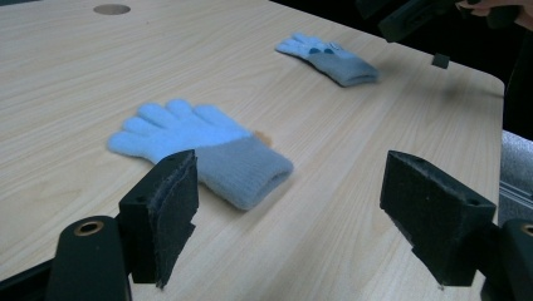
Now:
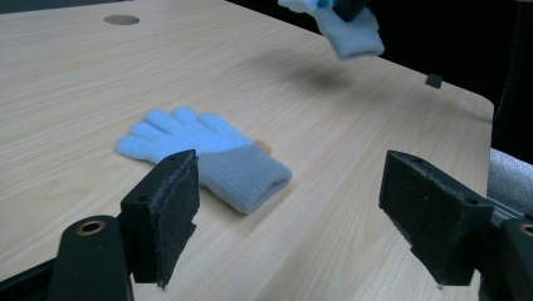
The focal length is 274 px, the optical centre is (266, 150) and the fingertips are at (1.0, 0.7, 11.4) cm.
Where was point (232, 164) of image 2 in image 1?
[230, 158]
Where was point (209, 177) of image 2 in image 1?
[206, 172]
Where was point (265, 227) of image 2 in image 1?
[267, 223]
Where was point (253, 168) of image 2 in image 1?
[252, 162]
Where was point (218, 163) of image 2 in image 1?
[215, 157]
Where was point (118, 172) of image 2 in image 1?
[111, 170]
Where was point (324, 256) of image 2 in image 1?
[330, 252]
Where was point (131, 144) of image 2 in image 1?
[123, 141]
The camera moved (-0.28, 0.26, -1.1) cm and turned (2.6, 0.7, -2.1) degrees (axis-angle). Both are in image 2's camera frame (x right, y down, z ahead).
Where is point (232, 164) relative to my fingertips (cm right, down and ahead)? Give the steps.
In image 1: (230, 158)
Lens distortion: small
Corrected for the turn = (230, 158) rotated by (-2.6, -0.7, 2.1) degrees = (226, 169)
Shift in x = 226 - 232 = -6 px, too small to triangulate
Depth by eye ≈ 19.4 cm
Right of the camera = (x - centre x) × depth / focal length = (232 - 266) × 19.4 / 274 = -2.4 cm
Down from the camera = (y - centre y) × depth / focal length = (164 - 150) × 19.4 / 274 = 1.0 cm
From the fingertips = (right, down, depth) - fingertips = (-2.4, 1.0, 19.4) - (1.0, 0.7, 11.4) = (-3.4, 0.3, 8.0) cm
Would the fingertips close on that exact spot? no
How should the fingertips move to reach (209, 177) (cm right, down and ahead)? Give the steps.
In image 1: (206, 172)
Lens distortion: small
Corrected for the turn = (206, 172) rotated by (-2.6, -0.7, 2.1) degrees = (201, 182)
Shift in x = 201 - 209 = -8 px, too small to triangulate
Depth by eye ≈ 18.2 cm
Right of the camera = (x - centre x) × depth / focal length = (209 - 266) × 18.2 / 274 = -3.8 cm
Down from the camera = (y - centre y) × depth / focal length = (177 - 150) × 18.2 / 274 = 1.8 cm
From the fingertips = (right, down, depth) - fingertips = (-3.8, 1.8, 18.2) - (1.0, 0.7, 11.4) = (-4.8, 1.1, 6.8) cm
Would the fingertips close on that exact spot? no
